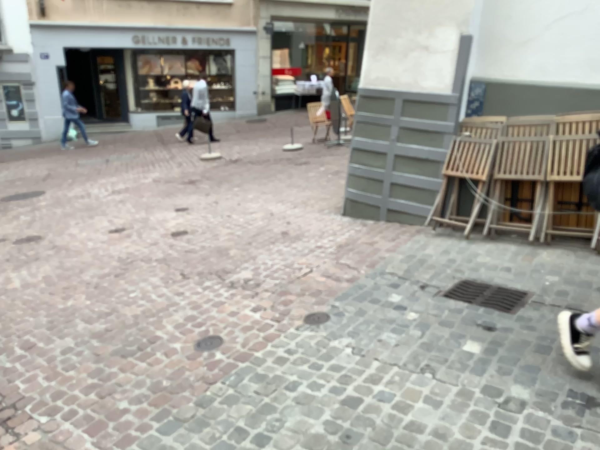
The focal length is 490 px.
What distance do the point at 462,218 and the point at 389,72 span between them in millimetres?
1626

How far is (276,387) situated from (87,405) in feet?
3.20

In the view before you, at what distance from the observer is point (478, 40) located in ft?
14.4

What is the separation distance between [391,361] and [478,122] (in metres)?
2.61

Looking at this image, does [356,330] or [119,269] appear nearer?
[356,330]

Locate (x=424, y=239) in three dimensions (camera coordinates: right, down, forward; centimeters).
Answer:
(117, 12, 447)

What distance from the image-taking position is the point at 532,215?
4.27 meters

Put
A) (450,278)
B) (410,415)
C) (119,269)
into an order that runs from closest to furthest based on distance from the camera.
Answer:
(410,415), (450,278), (119,269)

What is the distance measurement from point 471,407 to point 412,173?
298 cm

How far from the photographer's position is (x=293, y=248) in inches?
180

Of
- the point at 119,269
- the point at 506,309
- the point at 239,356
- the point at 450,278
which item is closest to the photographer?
the point at 239,356

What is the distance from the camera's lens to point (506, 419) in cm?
213

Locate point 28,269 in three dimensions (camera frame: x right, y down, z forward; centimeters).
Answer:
(-256, 42, 474)

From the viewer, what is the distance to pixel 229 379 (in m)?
2.63

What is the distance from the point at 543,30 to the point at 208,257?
3.44 m

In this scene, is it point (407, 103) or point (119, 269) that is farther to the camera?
point (407, 103)

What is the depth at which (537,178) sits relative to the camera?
4035 mm

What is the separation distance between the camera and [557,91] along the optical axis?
13.3ft

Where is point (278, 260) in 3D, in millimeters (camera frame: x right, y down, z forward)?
(-140, 304, 4312)

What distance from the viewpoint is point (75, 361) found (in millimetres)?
2980

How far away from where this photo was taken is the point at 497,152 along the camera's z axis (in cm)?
427

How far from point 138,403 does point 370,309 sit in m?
1.53

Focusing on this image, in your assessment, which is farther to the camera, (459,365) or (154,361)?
(154,361)
